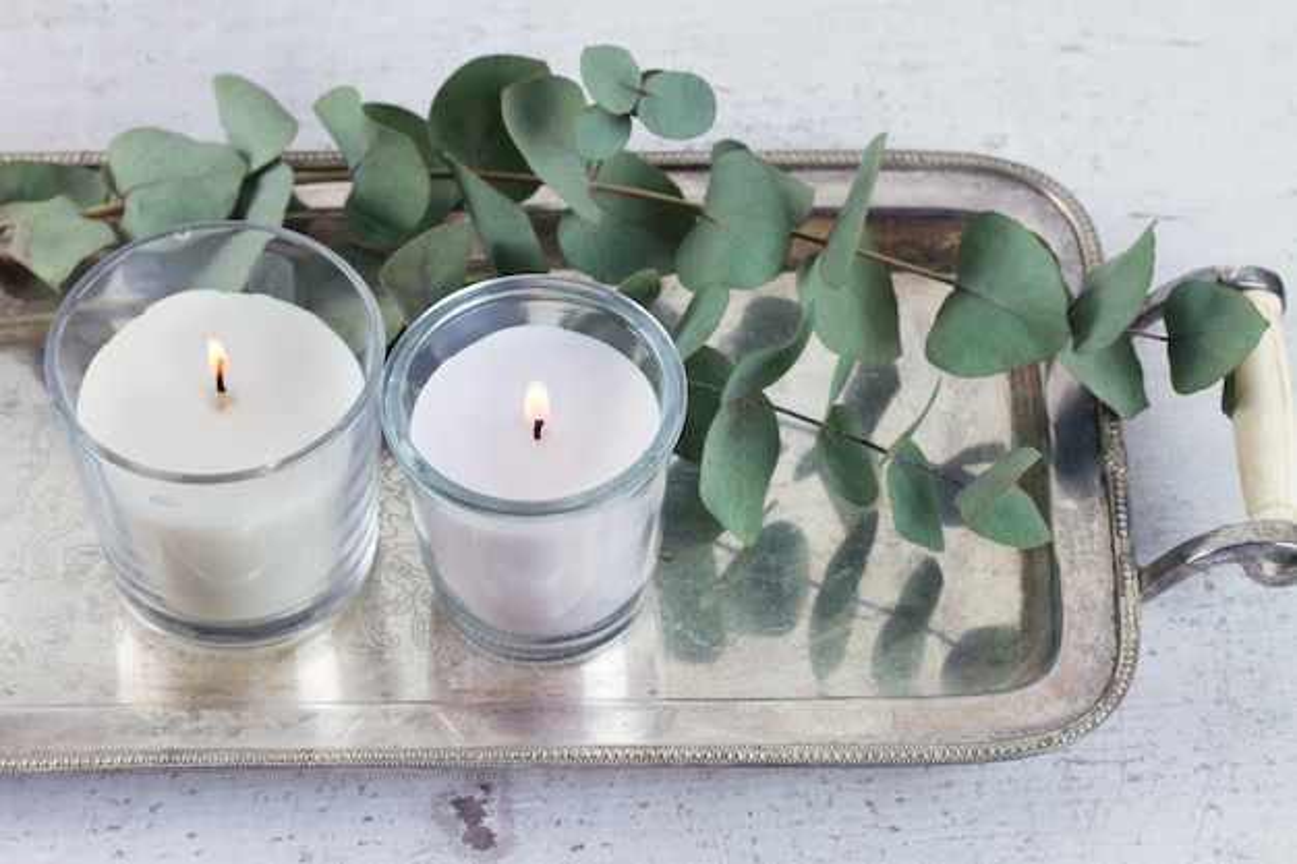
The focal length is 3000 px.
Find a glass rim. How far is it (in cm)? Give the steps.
Pixel: (243, 473)
Edge pixels: (48, 373), (380, 336)
Span in pixels = √((380 − 48)² + (373 − 336)²) = 334 px
Real span ≈ 7.8 cm
Depth = focal length × real span / span in pixels = 3000 × 7.8 / 334 = 70.1 cm
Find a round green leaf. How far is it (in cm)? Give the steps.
Pixel: (999, 303)
Edge pixels: (976, 376), (1024, 228)
Span in pixels = √((1024 − 976)² + (376 − 228)²) = 156 px
Real span ≈ 3.8 cm
Depth = focal length × real span / span in pixels = 3000 × 3.8 / 156 = 73.1 cm
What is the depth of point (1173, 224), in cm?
87.4
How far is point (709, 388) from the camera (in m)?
0.740
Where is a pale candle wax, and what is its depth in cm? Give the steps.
Pixel: (222, 440)
Edge pixels: (206, 291), (243, 618)
Span in pixels = √((243 − 206)² + (618 − 291)²) = 329 px
Real span ≈ 7.8 cm
Depth = focal length × real span / span in pixels = 3000 × 7.8 / 329 = 71.1 cm
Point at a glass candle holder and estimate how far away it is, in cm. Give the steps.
Pixel: (224, 425)
Edge pixels: (195, 226), (257, 641)
Span in pixels = √((257 − 195)² + (641 − 226)²) = 420 px
Real span ≈ 10.1 cm
Depth = focal length × real span / span in pixels = 3000 × 10.1 / 420 = 72.1 cm
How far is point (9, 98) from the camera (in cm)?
87.7
